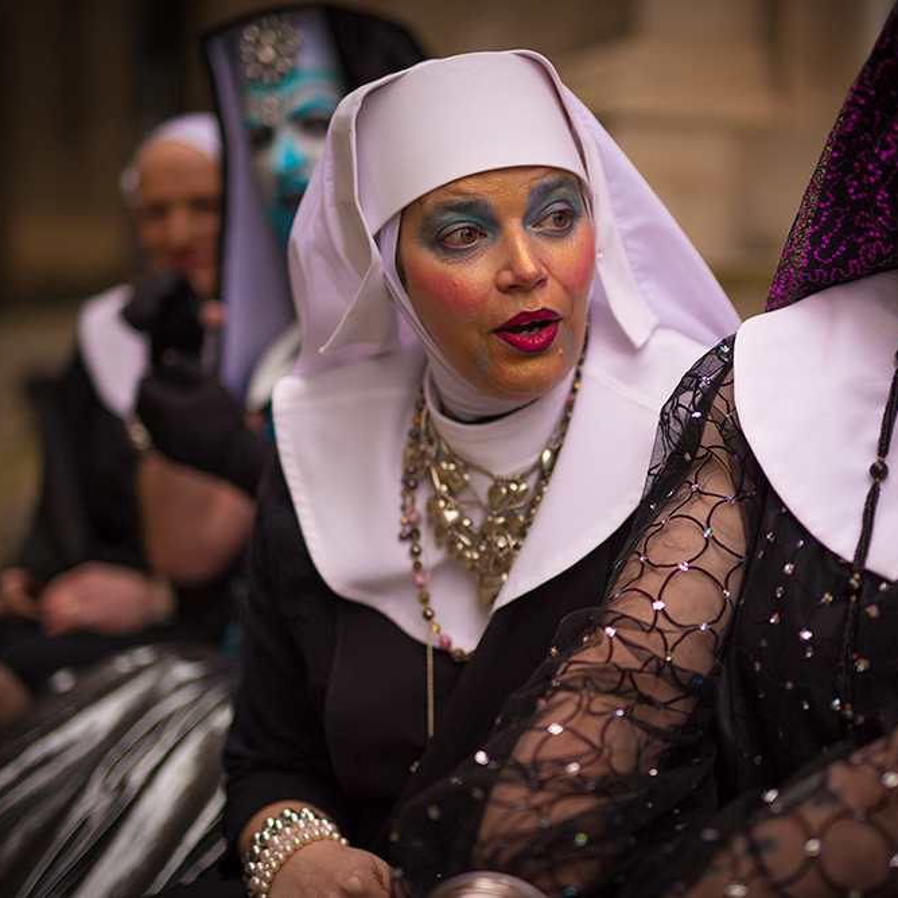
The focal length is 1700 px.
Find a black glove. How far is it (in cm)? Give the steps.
Position in the image: (201, 424)
Opposite edges: (144, 376), (260, 475)
Apparent size = sqrt((260 - 144)**2 + (475 - 376)**2) = 153 px
Physical size ~ 15.4 cm
Depth = focal length * physical size / apparent size = 1700 * 15.4 / 153 = 171.1 cm
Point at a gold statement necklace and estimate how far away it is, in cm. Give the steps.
Position in the image: (465, 513)
Opposite edges: (430, 734), (580, 354)
Apparent size = sqrt((580 - 430)**2 + (734 - 354)**2) = 409 px
Physical size ~ 29.4 cm
Depth = focal length * physical size / apparent size = 1700 * 29.4 / 409 = 122.2 cm
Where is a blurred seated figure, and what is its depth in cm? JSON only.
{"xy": [104, 485], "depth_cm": 210.4}
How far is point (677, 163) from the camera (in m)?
1.930
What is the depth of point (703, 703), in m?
1.033
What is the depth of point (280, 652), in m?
1.272
